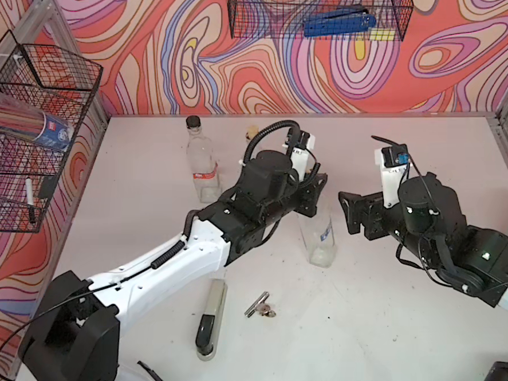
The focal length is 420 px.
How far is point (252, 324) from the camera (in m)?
0.854
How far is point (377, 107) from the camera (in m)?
1.243
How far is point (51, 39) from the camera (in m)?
1.008
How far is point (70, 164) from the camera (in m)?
1.091
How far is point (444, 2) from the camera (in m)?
1.013
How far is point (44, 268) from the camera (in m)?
0.973
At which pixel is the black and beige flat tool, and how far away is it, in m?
(207, 334), 0.796 m
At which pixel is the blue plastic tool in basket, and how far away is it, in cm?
(359, 18), 87.9 cm
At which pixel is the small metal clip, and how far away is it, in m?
(259, 305), 0.873 m
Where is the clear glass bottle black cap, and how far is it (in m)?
(199, 146), 0.890 m
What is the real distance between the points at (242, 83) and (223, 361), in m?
0.708
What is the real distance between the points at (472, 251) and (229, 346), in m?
0.539
